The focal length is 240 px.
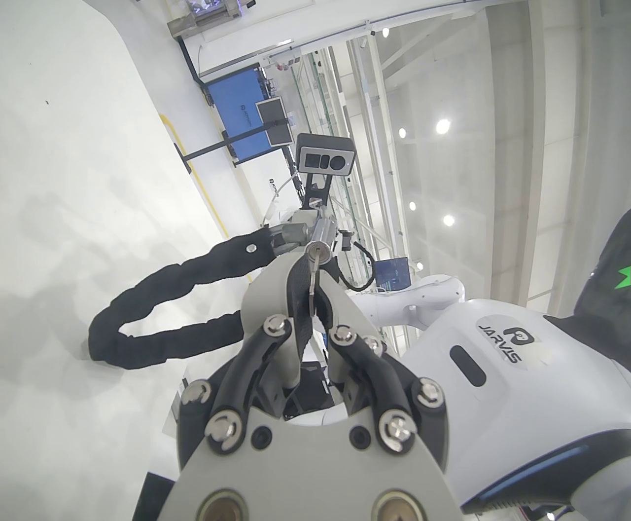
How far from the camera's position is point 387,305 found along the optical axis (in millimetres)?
576

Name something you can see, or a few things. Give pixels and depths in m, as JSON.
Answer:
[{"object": "key", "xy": [312, 291], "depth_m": 0.125}, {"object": "keyhole", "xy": [315, 253], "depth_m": 0.153}, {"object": "lock", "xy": [324, 232], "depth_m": 0.166}]

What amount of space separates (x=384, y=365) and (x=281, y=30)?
15.975 ft

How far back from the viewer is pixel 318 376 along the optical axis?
1732mm

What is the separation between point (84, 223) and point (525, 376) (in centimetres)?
55.3

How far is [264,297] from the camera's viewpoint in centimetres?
10.6

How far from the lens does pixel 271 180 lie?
4.67 m

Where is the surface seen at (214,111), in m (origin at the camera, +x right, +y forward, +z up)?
(-1.709, 4.010, 2.808)

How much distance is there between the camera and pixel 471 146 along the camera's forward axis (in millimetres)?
3898

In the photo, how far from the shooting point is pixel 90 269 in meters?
0.25

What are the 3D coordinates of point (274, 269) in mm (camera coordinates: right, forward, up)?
(-18, 116, 1)

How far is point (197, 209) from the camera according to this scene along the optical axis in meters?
0.59

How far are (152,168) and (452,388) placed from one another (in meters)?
0.64

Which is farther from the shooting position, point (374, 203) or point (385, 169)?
point (374, 203)

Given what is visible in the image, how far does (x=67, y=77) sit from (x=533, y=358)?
0.72 m

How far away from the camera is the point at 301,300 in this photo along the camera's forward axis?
0.391ft

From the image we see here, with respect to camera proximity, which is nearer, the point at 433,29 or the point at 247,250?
the point at 247,250

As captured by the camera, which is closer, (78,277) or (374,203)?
(78,277)
